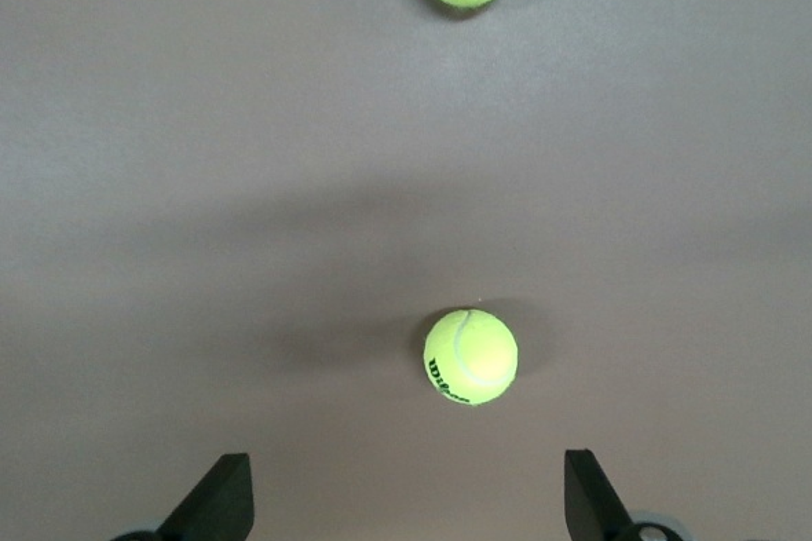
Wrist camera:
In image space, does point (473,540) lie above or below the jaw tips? below
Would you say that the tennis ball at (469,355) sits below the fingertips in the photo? no
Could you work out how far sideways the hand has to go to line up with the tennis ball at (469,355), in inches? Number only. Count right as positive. 1.2
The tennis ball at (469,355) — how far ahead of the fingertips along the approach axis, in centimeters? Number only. 19.7
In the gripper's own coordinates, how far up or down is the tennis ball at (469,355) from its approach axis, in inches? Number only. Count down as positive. 0.9
